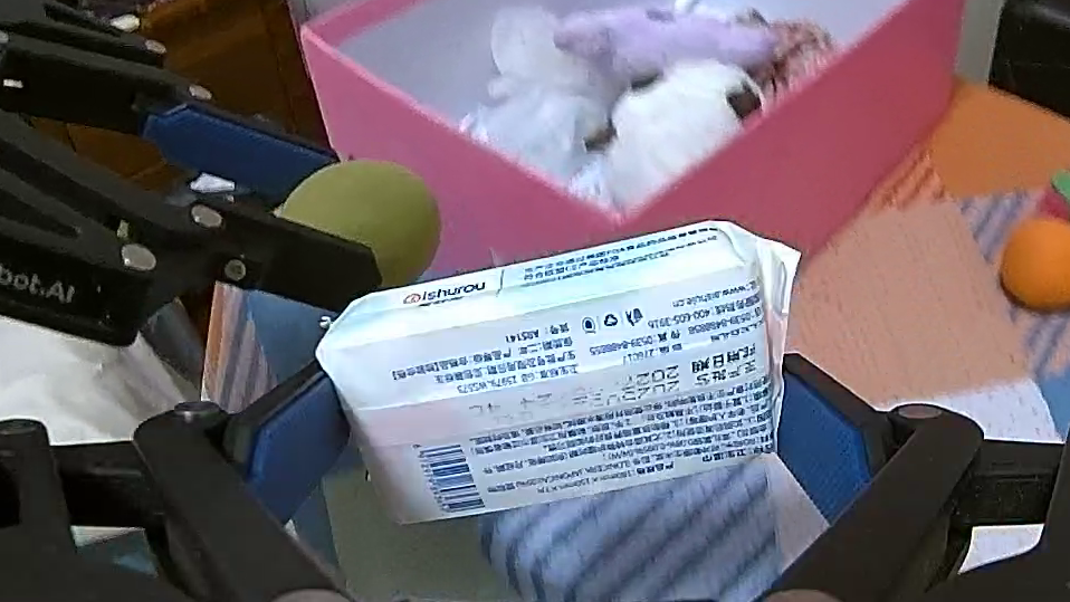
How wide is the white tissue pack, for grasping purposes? I'd say 4.2 centimetres.
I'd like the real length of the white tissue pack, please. Maybe 7.4 centimetres.
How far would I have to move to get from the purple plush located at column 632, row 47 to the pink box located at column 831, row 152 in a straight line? Close to 10.7 centimetres.
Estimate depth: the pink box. Looks like 34.5 centimetres.
